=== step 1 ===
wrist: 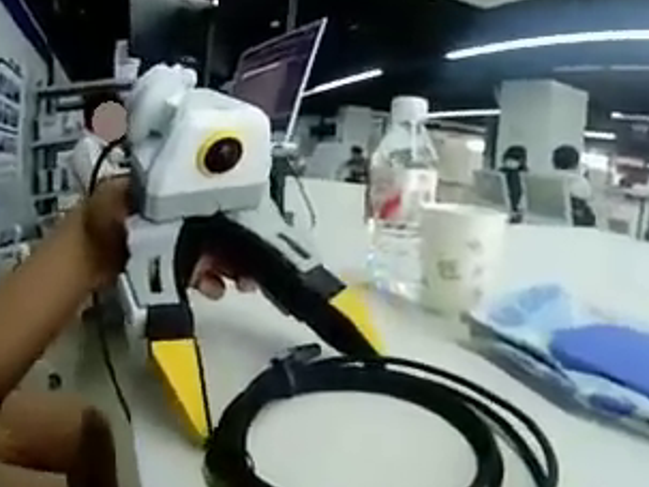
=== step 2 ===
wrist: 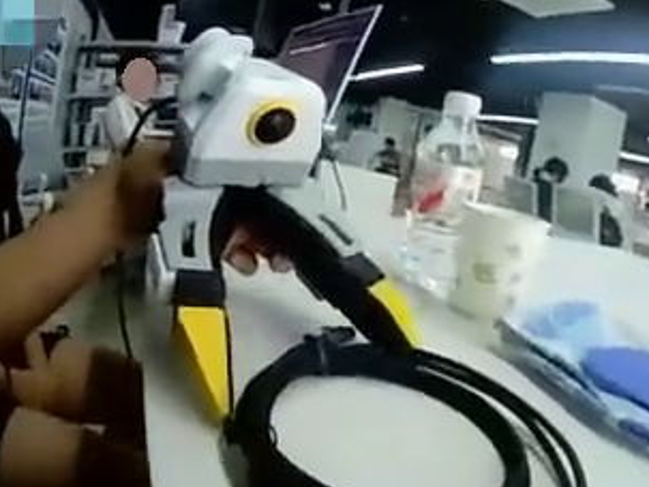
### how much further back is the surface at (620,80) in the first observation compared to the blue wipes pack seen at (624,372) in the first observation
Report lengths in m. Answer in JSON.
{"result_m": 4.1}

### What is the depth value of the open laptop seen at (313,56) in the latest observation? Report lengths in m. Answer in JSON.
{"result_m": 0.9}

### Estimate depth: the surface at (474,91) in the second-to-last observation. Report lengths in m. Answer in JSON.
{"result_m": 5.2}

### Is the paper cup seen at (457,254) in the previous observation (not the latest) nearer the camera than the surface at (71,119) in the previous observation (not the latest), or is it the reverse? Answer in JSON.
{"result": "paper cup seen at (457,254) in the previous observation (not the latest)"}

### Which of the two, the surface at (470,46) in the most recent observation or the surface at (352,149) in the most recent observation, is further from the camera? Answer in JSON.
{"result": "surface at (470,46) in the most recent observation"}

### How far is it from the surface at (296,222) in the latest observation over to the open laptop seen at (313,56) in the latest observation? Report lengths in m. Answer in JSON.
{"result_m": 0.7}

